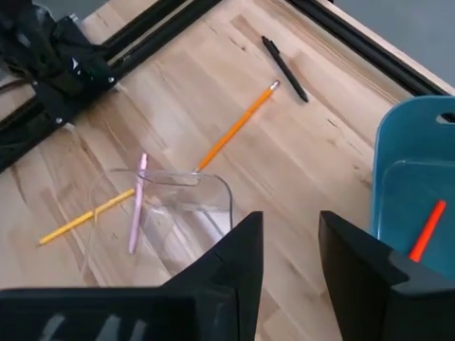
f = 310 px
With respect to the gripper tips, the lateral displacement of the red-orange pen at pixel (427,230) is 7 in right.
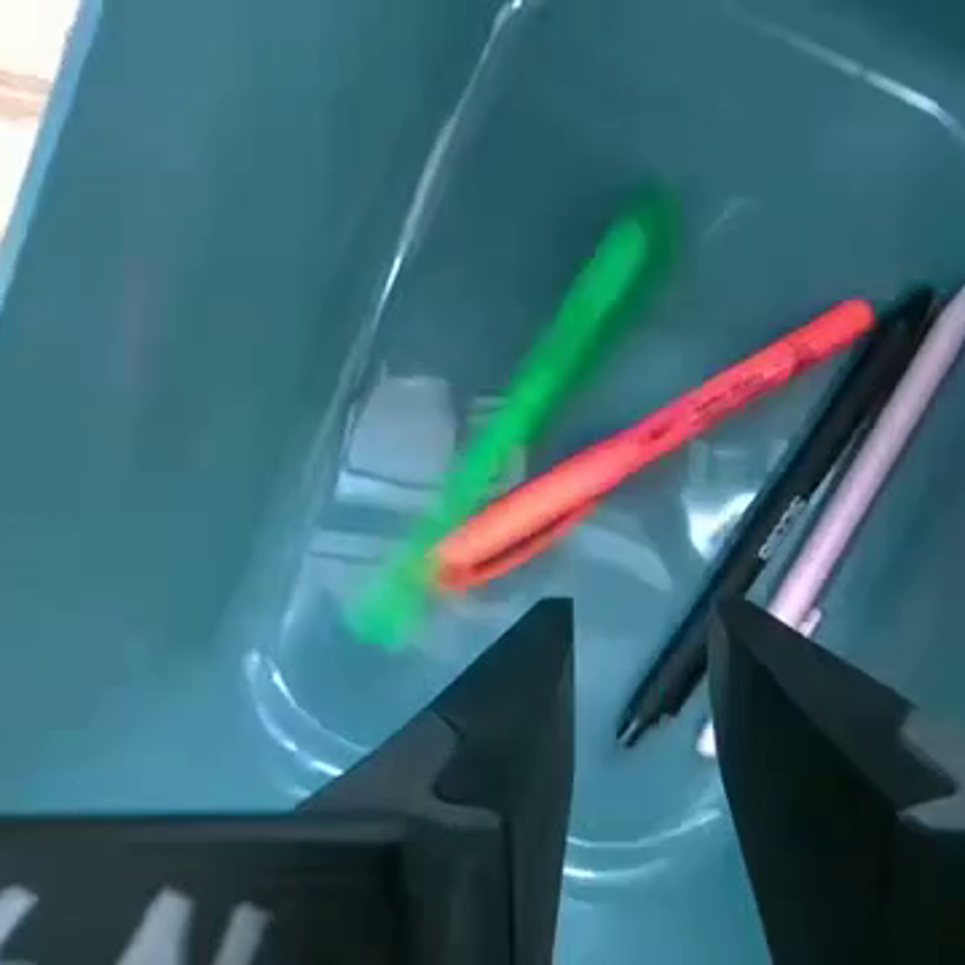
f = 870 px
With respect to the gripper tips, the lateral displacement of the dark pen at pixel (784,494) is 2 in right.
